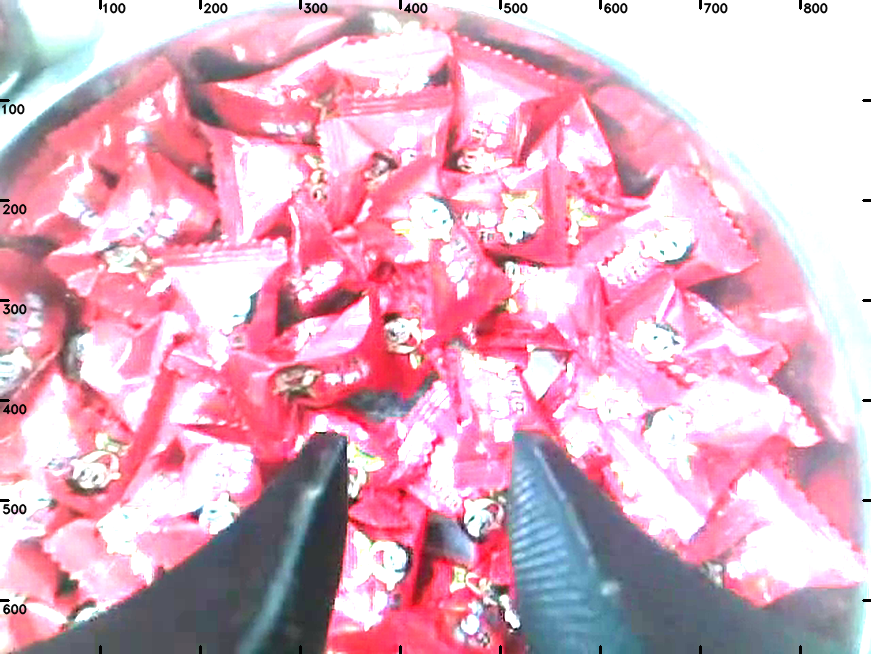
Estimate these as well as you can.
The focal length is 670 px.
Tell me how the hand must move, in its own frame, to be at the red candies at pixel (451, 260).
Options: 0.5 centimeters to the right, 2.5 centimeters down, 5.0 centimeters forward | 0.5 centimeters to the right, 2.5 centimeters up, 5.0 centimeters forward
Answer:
0.5 centimeters to the right, 2.5 centimeters up, 5.0 centimeters forward
